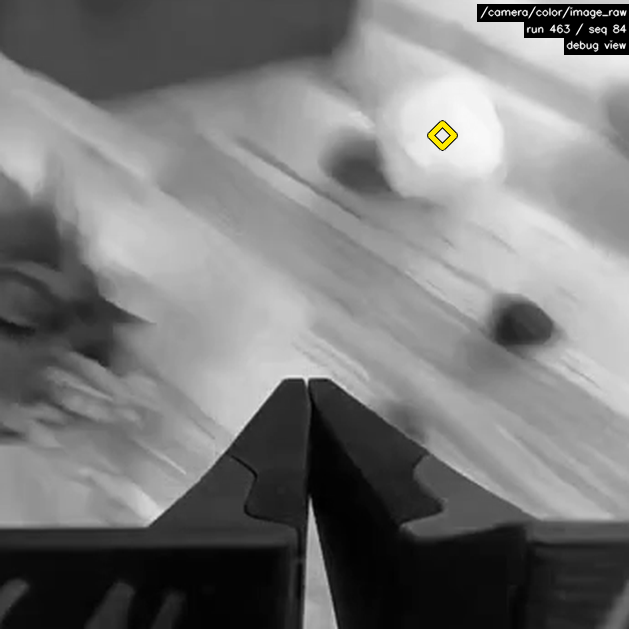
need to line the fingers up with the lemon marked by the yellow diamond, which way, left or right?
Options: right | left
right
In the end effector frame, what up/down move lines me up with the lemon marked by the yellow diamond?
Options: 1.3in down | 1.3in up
1.3in up
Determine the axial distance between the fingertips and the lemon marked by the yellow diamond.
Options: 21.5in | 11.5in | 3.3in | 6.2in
6.2in
